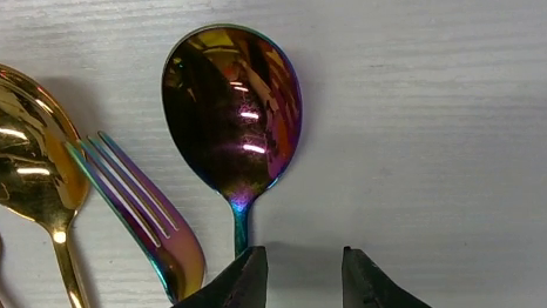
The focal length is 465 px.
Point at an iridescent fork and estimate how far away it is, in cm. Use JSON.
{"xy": [148, 213], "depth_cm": 14.4}
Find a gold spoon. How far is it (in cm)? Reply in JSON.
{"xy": [1, 137], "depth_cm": 12.5}
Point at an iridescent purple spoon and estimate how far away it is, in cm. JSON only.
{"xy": [231, 107], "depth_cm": 12.5}
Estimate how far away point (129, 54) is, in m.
0.138
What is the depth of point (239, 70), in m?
0.123
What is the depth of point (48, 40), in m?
0.137
